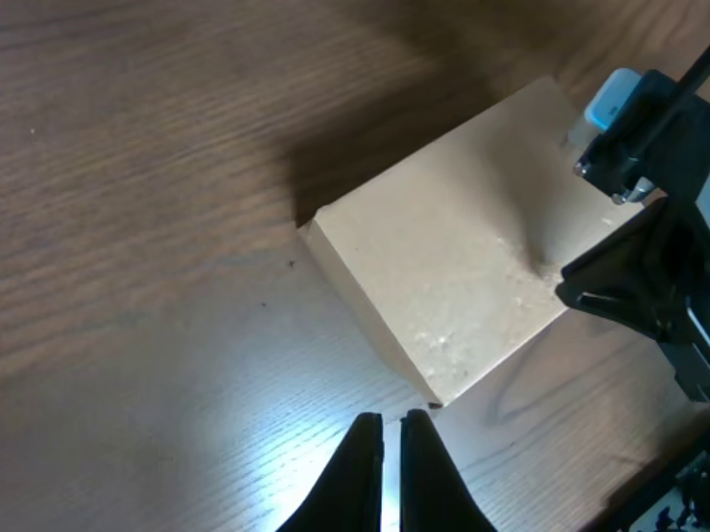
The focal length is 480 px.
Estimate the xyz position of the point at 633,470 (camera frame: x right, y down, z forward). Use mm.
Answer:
(284, 209, 466)

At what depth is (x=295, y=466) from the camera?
384mm

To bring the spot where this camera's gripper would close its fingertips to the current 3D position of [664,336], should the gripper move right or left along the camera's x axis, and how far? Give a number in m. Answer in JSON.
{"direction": "right", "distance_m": 0.122}

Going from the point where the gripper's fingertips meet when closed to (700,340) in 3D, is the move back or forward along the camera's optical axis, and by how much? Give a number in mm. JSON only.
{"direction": "forward", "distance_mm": 73}

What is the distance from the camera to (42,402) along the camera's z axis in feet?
1.126

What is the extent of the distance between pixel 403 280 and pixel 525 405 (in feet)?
0.741

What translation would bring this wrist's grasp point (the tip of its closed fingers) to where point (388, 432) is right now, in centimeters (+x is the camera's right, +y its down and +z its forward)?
(2.3, 10.6, 30.8)

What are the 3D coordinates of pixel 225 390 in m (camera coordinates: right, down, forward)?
(-0.098, 0.095, 0.372)

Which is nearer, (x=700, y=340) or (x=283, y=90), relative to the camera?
(x=700, y=340)

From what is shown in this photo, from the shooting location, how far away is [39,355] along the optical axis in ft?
1.124

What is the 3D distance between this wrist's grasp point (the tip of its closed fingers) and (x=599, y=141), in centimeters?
14.1

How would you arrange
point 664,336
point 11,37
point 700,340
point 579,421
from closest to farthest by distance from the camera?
point 700,340
point 664,336
point 11,37
point 579,421

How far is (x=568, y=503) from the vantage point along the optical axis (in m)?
0.448

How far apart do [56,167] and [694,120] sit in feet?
1.235

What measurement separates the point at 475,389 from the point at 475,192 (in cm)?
19.8

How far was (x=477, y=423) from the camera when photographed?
42.3 cm

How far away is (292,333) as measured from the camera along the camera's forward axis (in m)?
0.383

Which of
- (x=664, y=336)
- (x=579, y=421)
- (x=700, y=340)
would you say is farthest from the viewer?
(x=579, y=421)

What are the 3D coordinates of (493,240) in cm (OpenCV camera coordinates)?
(9.2, -1.7, 31.2)

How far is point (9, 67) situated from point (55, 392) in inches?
8.79

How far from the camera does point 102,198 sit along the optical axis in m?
0.351

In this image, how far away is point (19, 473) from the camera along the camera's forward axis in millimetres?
340

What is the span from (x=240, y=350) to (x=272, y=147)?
15.9 centimetres

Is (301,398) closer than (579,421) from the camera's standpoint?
Yes

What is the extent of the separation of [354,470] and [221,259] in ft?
1.046

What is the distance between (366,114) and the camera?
397mm

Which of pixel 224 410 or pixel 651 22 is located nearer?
pixel 224 410
